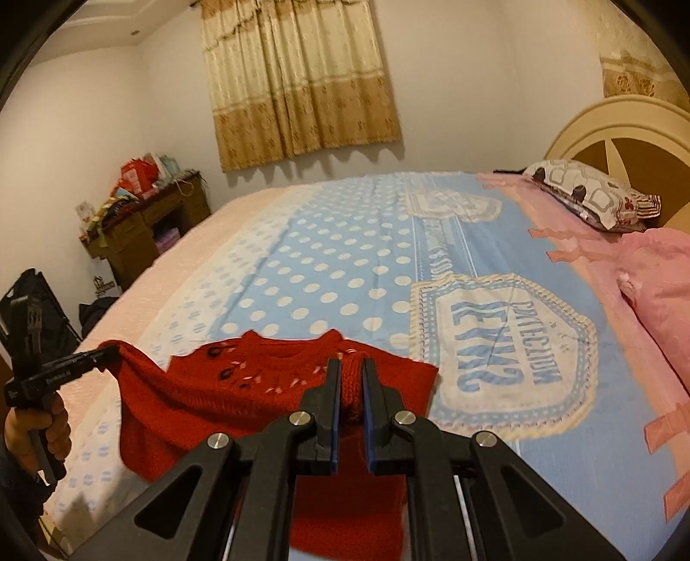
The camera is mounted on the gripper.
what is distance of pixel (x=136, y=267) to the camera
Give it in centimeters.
Depth: 144.4 cm.
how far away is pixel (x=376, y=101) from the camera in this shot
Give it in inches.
About 58.9 in.
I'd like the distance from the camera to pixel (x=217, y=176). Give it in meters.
2.049 m from the camera.
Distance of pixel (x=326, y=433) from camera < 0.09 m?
Yes.
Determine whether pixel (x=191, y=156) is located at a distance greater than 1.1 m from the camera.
Yes.
